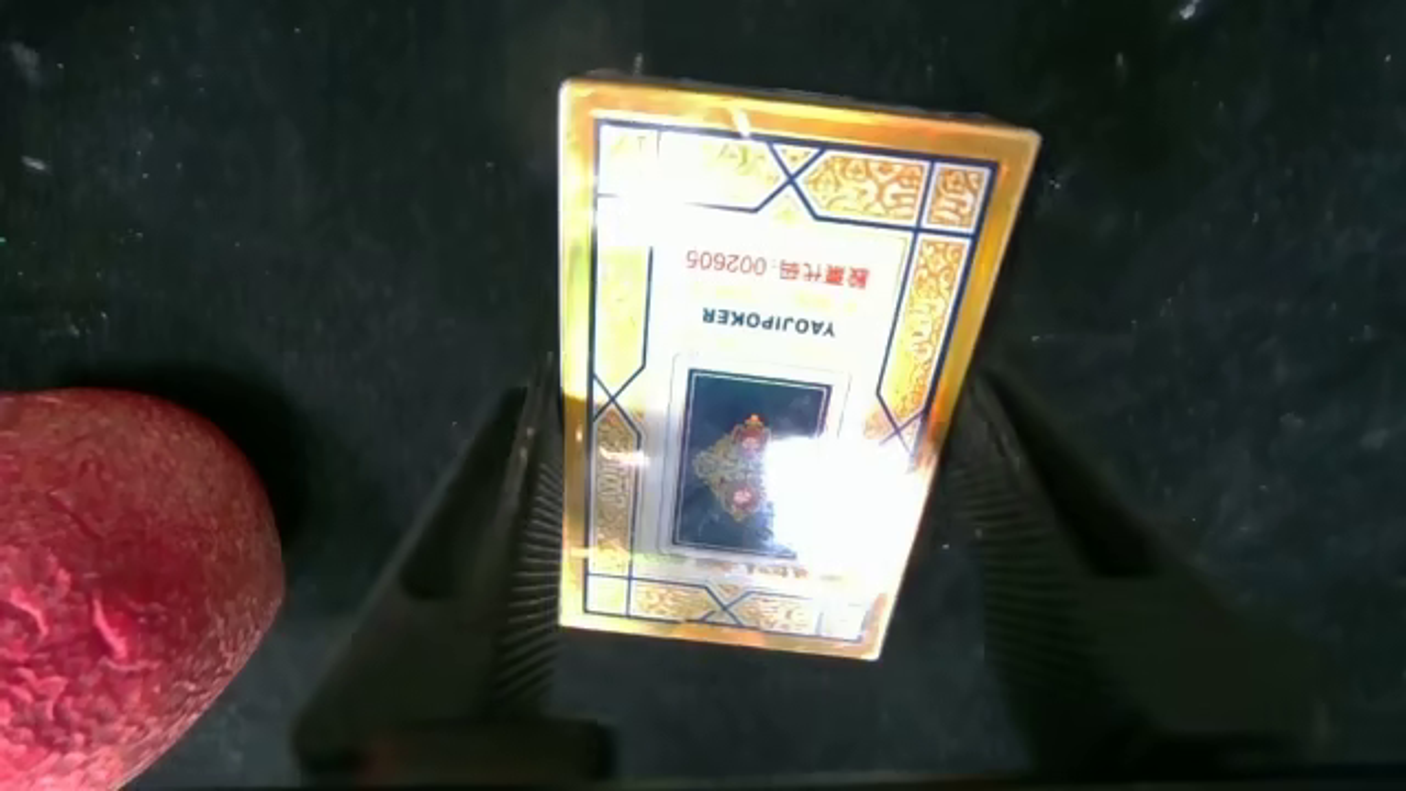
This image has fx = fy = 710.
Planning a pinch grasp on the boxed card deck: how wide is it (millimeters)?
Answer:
62 mm
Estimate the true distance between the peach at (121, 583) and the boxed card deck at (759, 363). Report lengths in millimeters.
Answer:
98 mm
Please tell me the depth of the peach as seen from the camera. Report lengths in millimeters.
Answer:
101 mm
